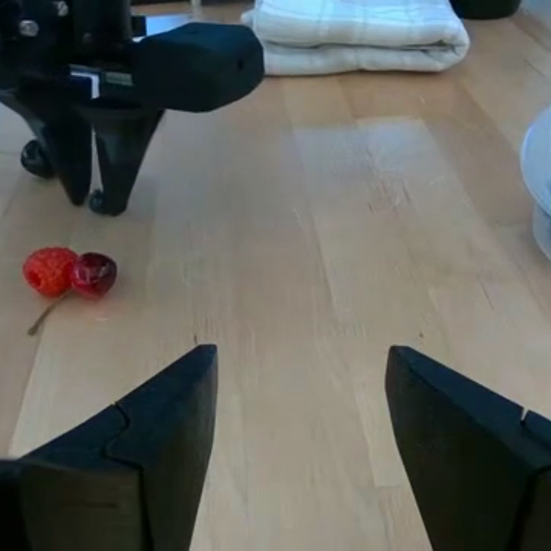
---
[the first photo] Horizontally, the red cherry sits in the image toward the left.
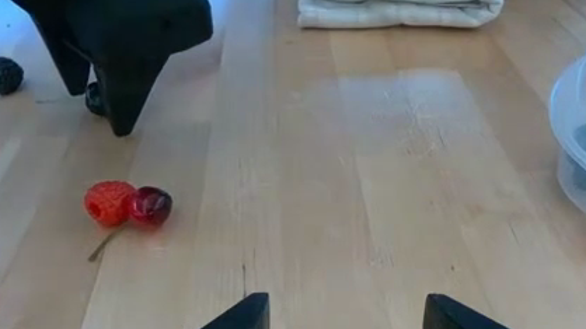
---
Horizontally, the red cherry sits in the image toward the left.
